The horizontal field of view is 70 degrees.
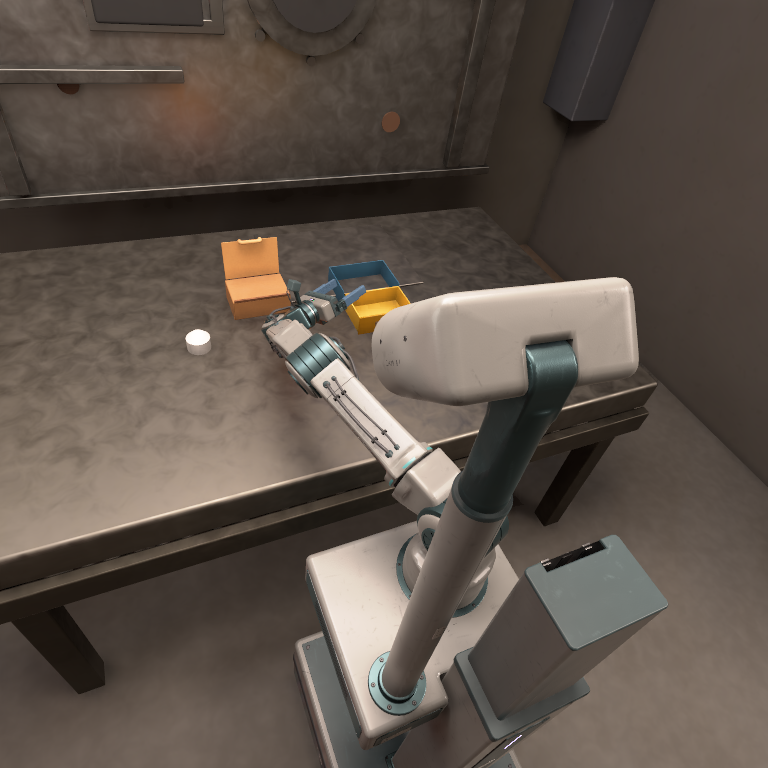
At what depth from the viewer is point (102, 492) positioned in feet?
3.60

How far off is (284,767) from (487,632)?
3.638ft

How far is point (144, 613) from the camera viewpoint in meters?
1.68

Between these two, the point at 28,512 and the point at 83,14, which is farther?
the point at 83,14

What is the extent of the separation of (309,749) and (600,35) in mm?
2952

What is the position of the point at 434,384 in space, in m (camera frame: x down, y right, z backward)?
(0.000, 0.031, -0.333)

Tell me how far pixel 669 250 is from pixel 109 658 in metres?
2.77

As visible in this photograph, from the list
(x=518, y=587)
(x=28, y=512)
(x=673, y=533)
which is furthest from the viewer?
(x=673, y=533)

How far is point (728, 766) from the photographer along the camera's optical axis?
1.59 meters

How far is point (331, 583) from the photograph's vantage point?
0.93m

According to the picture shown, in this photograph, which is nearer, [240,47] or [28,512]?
[28,512]

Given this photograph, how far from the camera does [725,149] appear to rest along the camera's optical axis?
2.24 metres

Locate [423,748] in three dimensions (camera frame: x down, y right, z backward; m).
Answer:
(0.681, 0.074, -1.016)

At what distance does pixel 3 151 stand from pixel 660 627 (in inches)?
102.68

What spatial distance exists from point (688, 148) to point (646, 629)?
1994 millimetres

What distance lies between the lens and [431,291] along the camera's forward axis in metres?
1.73

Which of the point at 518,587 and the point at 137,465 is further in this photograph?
the point at 137,465

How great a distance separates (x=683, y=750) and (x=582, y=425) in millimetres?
1018

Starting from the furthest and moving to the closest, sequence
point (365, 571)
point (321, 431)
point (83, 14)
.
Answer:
1. point (83, 14)
2. point (321, 431)
3. point (365, 571)

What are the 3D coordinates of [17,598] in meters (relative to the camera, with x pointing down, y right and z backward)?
(0.407, -0.696, -1.031)

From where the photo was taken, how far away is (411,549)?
0.90 metres

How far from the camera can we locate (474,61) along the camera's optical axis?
202.7cm

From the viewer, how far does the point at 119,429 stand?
3.966 feet
